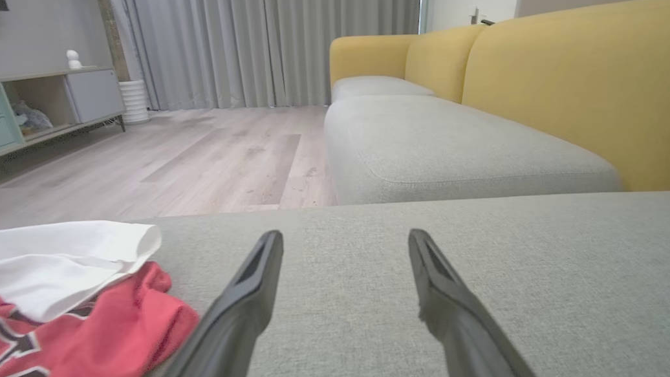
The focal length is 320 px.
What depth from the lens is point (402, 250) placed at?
0.29 metres

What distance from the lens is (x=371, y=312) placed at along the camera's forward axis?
0.723 ft

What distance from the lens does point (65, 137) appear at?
2524mm

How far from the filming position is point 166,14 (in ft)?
10.75

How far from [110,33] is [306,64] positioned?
1747 mm

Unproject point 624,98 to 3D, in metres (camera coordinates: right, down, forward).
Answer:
(0.647, -0.203, 0.683)

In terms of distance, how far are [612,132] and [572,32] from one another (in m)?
0.33

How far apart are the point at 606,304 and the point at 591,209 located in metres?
0.20

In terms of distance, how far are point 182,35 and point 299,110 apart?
4.613ft

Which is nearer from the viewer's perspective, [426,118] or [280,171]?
[426,118]

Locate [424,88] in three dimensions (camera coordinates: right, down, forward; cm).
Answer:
(53.9, -59.7, 193.2)

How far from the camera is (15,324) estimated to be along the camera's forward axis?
0.607 feet

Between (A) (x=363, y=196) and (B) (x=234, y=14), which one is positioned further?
(B) (x=234, y=14)

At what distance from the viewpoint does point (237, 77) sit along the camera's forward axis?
351.0 centimetres

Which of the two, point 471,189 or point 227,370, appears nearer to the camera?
point 227,370

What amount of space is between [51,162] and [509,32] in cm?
250.7

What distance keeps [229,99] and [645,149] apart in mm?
3573

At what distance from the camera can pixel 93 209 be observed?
4.248 ft

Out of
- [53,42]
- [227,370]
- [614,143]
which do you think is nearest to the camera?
[227,370]

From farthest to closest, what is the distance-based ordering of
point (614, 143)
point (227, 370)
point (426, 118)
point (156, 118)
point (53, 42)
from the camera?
point (156, 118) > point (53, 42) > point (426, 118) > point (614, 143) > point (227, 370)

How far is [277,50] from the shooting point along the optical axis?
3.44m

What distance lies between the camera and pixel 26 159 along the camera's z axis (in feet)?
6.52

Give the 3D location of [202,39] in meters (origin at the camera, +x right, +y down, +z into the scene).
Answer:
(-1.361, -1.530, 3.368)
